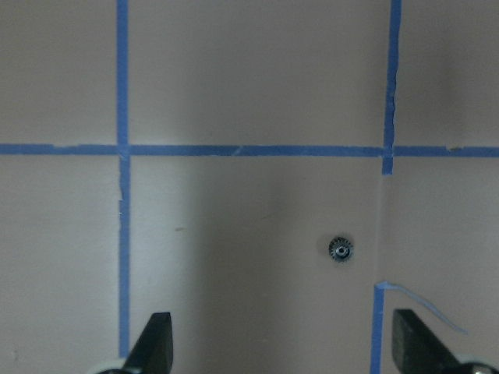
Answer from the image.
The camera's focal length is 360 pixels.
* **L/R offset to the small black bearing gear at pixel (340, 247):** Right 3.0 in.
* **fingertip plane to the small black bearing gear at pixel (340, 247):** 7.7 in.
